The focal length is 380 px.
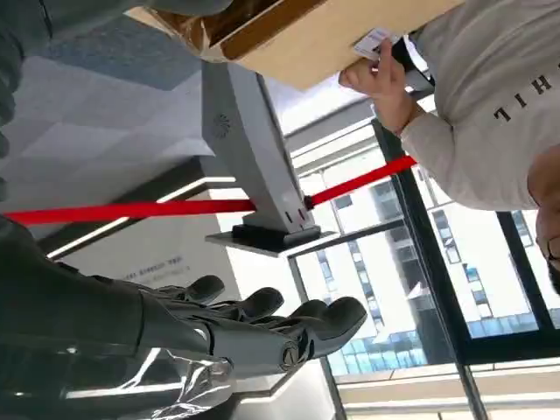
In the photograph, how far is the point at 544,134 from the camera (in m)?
0.792

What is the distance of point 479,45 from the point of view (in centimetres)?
85.0

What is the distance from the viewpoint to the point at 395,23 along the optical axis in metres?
0.587

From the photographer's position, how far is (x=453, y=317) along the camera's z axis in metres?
3.225

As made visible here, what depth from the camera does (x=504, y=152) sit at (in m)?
0.835

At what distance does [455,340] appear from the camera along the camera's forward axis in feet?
10.539

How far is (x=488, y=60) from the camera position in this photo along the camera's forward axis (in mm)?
845

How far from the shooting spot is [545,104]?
0.779 metres

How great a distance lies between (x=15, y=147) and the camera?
2.055m

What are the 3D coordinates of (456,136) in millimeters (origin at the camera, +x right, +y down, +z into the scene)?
(406, -169, 891)
